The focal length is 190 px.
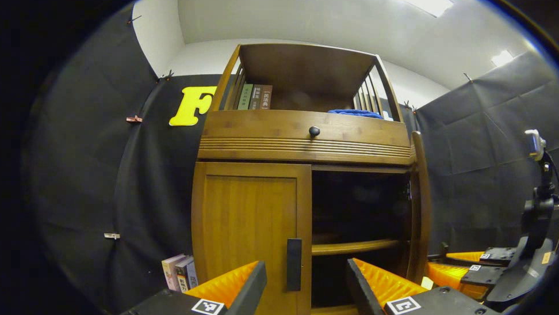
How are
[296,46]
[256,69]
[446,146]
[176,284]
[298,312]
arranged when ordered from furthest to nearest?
[446,146], [256,69], [296,46], [176,284], [298,312]

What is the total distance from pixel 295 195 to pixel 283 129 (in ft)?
0.602

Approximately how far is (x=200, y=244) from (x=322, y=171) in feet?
1.165

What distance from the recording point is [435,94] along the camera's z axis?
157.6 cm

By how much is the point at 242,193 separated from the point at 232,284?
312 millimetres

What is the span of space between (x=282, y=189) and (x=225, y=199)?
0.437ft

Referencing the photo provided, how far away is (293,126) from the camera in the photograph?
17.91 inches

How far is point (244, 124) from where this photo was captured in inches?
18.18

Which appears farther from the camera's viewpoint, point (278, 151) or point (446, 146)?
point (446, 146)

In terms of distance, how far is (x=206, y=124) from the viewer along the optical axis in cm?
46.7

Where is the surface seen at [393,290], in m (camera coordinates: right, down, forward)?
(0.066, 0.090, 0.066)

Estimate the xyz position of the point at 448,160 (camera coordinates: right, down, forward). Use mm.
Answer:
(1123, -9, 852)

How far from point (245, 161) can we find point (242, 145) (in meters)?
0.044

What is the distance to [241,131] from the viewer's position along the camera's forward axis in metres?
0.454

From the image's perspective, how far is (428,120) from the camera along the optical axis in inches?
43.15

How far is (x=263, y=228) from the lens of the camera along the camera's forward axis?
0.381 meters

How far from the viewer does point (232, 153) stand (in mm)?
429

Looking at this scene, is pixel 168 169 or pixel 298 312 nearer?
pixel 298 312

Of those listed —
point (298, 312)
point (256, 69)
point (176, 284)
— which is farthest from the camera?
point (256, 69)

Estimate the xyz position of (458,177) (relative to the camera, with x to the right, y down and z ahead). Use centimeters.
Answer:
(111.8, 10.6, 74.6)

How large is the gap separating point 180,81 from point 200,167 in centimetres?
99.3

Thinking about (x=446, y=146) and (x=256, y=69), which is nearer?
(x=256, y=69)

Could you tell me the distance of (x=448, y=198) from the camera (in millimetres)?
788
